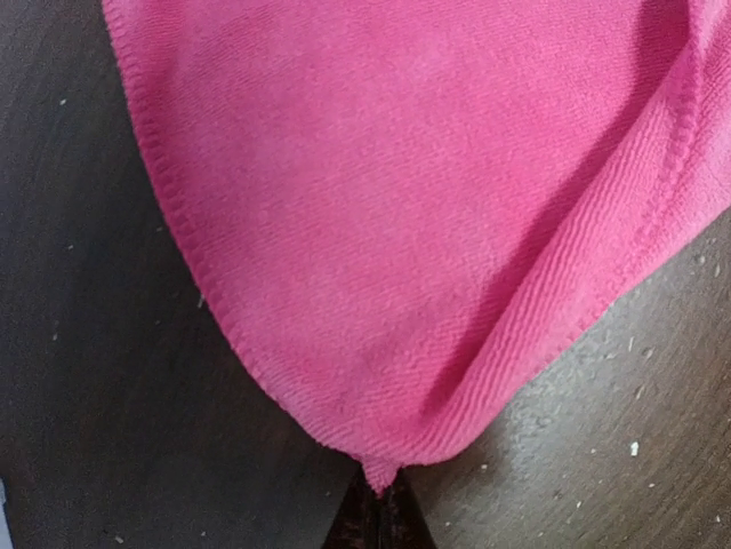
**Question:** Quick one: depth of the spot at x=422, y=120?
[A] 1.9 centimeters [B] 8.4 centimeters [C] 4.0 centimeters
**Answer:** B

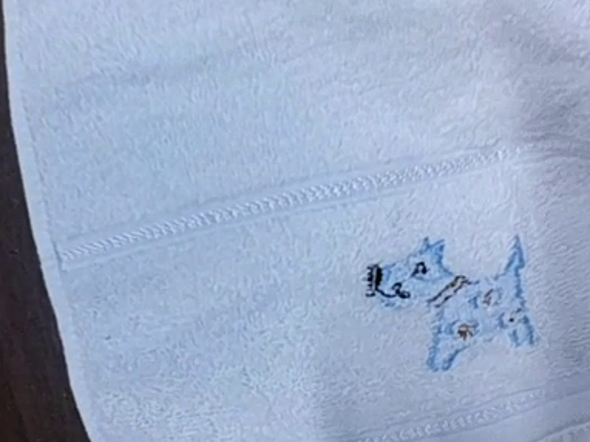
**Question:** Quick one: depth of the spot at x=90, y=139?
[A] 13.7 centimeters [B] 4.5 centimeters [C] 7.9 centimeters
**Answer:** A

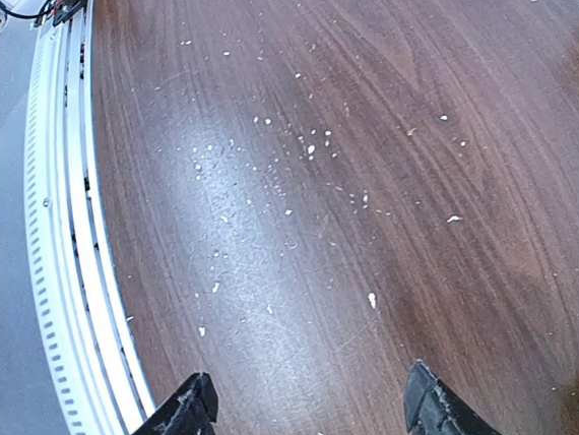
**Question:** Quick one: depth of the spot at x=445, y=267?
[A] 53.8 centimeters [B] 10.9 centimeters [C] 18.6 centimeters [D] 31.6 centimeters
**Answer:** C

